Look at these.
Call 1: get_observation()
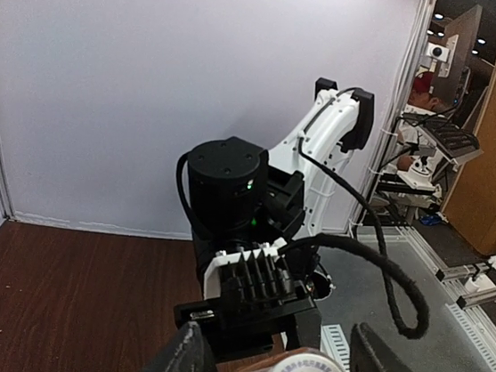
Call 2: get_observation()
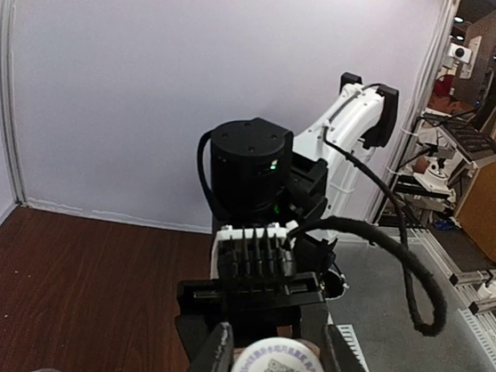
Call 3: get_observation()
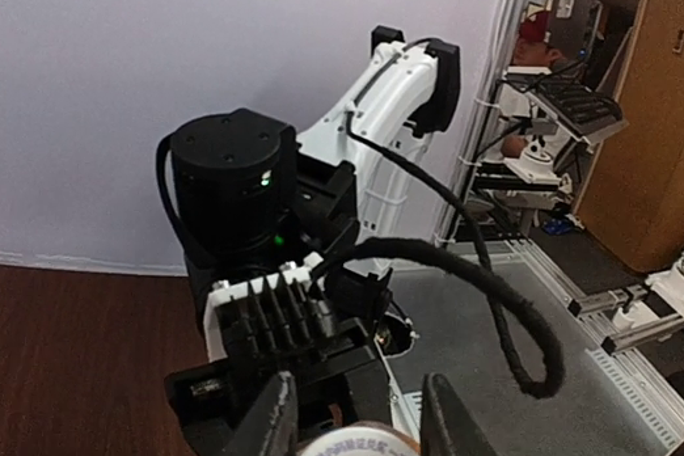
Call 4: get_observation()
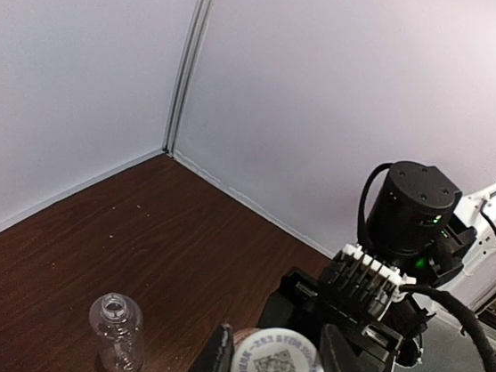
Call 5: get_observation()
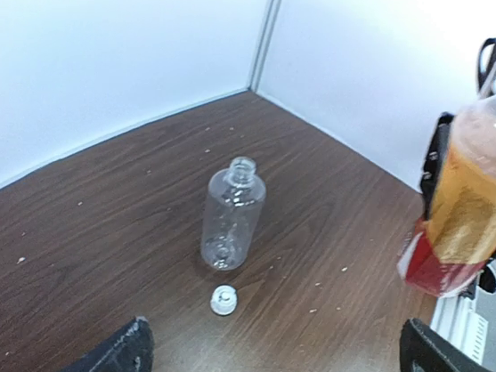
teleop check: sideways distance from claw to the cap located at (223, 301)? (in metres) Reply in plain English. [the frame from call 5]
Measured sideways from the fingers, the position of the cap located at (223, 301) is 0.066 meters left.
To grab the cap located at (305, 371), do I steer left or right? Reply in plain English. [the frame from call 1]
To center on the cap located at (305, 371), the arm must translate right.
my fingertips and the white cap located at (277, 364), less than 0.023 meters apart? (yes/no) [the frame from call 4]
yes
